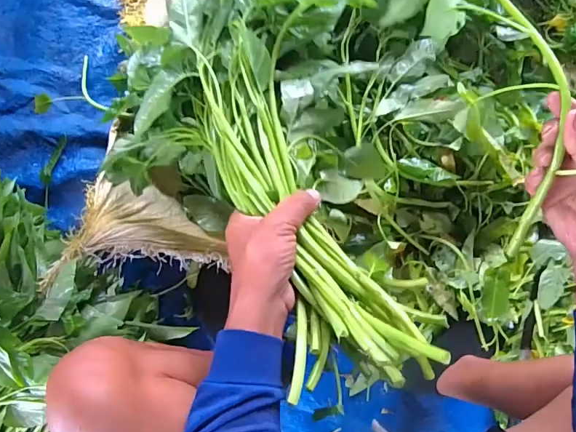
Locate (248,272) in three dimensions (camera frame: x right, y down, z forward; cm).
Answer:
(-3.7, 5.0, 40.6)

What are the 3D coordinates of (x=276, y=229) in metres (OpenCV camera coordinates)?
(-0.011, 0.012, 0.428)

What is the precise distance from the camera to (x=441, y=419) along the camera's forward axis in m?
0.747

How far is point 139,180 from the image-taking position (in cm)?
64.6

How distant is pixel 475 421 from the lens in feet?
2.433

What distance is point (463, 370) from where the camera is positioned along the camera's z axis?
62.5 centimetres

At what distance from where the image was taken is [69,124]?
2.717 ft

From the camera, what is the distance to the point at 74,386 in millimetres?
324

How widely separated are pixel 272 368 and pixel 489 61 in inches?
31.25

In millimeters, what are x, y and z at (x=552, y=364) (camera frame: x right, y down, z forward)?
(359, 211, 520)

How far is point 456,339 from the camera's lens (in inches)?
29.90

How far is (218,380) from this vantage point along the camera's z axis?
0.376 m

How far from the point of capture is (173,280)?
761mm

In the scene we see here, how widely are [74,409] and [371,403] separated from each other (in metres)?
0.587
